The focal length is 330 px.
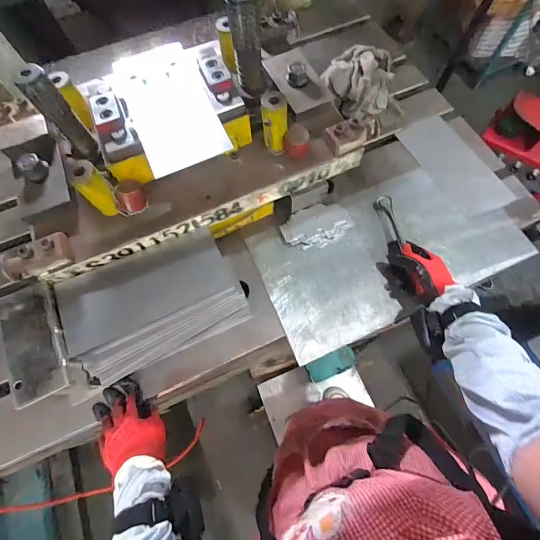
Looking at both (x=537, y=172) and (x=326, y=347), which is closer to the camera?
(x=326, y=347)

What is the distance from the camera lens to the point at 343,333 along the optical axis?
1.928 feet

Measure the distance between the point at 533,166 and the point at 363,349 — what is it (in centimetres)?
91.0

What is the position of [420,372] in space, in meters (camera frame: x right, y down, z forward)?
(0.650, 0.437, 1.446)

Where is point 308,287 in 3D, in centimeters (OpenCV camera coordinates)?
(7.2, 3.0, 61.8)

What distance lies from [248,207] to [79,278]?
297 millimetres

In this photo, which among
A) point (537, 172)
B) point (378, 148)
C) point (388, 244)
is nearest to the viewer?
point (388, 244)

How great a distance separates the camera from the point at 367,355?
142.6cm

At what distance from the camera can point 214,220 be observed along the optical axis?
0.564 m

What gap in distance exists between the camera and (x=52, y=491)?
1.276 m

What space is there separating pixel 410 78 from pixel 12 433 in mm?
1148

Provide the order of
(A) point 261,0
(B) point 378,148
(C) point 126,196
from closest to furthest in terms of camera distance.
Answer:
1. (C) point 126,196
2. (B) point 378,148
3. (A) point 261,0

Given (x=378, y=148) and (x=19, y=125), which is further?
(x=378, y=148)

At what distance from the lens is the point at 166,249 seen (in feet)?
1.866

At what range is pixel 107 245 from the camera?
1.762ft

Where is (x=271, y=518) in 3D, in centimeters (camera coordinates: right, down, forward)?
(0.2, 33.8, 47.9)

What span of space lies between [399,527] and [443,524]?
0.092ft

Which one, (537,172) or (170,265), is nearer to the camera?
(170,265)

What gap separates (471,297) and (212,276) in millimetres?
427

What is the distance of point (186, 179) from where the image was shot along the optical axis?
1.836 ft

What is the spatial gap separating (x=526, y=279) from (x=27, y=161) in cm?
209.9

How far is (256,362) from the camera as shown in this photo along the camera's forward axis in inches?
54.25

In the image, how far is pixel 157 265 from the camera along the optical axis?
56.3cm
